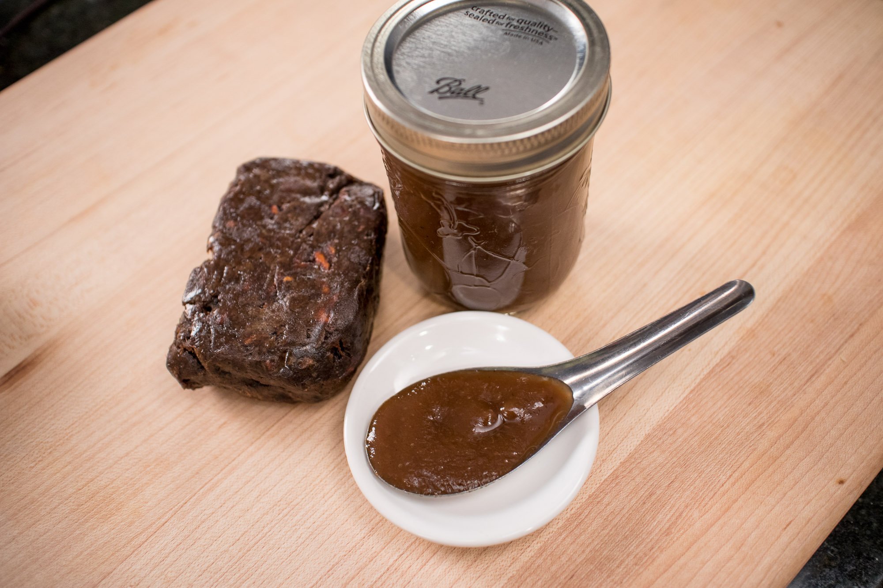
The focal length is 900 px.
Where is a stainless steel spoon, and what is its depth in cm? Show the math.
Position in the image: (636, 351)
Opposite edges: (438, 494), (750, 285)
Size in pixels = √((750 − 438)² + (494 − 285)²) = 376 px
Physical size ≈ 12.1 cm
Depth = focal length × physical size / size in pixels = 900 × 12.1 / 376 = 29.0 cm
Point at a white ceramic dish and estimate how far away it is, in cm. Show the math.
Position in the image: (500, 495)
Opposite edges: (410, 327), (527, 532)
Size in pixels = √((527 − 410)² + (532 − 327)²) = 236 px
Physical size ≈ 7.3 cm
Depth = focal length × physical size / size in pixels = 900 × 7.3 / 236 = 27.8 cm
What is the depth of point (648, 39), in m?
0.395
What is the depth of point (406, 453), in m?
0.273
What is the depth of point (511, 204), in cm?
25.6
